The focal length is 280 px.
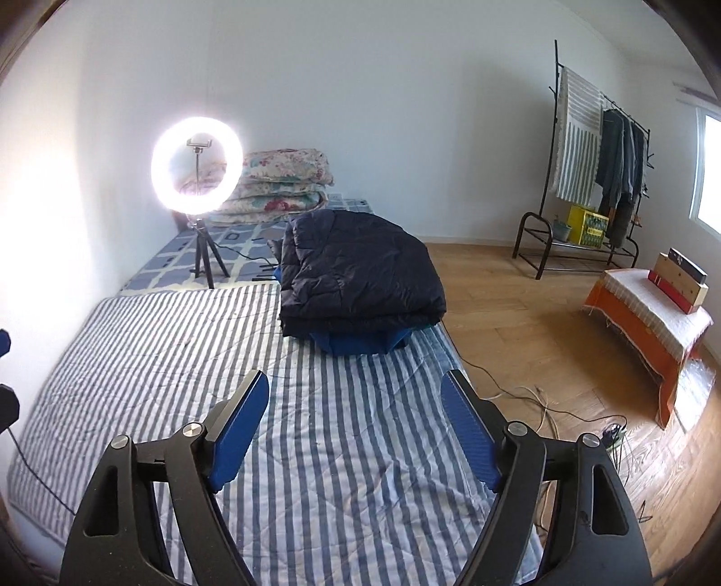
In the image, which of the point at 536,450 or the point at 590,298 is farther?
the point at 590,298

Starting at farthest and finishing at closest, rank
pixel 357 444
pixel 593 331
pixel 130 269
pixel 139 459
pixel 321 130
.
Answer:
1. pixel 321 130
2. pixel 593 331
3. pixel 130 269
4. pixel 357 444
5. pixel 139 459

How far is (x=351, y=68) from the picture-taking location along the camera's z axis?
1224mm

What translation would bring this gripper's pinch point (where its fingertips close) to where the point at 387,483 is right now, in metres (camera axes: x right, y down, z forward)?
(0.037, 0.177, 0.148)

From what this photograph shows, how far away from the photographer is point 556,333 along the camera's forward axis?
1067 mm

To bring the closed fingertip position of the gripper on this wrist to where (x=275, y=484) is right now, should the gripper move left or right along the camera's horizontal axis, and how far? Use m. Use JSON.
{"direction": "left", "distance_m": 0.096}

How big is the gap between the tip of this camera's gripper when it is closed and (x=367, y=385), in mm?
299

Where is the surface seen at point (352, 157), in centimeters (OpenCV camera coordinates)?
(-1.7, -88.2, 156.1)

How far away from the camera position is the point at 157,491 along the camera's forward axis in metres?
0.229

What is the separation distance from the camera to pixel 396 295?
40.0 centimetres

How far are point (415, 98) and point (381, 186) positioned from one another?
637 mm

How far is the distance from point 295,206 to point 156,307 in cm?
79.8

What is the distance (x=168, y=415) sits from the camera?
1.122 feet

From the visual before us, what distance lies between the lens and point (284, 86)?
48.70 inches

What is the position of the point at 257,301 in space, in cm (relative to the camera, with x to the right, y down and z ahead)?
(-22.1, -0.1, 60.7)

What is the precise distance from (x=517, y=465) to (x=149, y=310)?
2.447 feet

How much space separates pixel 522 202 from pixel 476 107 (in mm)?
840

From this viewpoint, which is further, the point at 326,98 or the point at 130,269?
the point at 326,98

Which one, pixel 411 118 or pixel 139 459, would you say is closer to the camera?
pixel 139 459

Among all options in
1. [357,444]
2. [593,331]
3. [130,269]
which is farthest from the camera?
[593,331]

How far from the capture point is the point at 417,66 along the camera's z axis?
1.239 metres

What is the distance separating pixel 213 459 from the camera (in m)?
0.069

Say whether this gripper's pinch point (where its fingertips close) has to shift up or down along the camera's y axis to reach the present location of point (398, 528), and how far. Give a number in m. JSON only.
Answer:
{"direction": "down", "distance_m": 0.209}

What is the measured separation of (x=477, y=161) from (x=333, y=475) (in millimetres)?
1996

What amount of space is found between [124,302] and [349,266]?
641mm

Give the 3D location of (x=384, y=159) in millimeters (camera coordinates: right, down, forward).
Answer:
(182, -889, 1590)

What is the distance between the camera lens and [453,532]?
217 mm
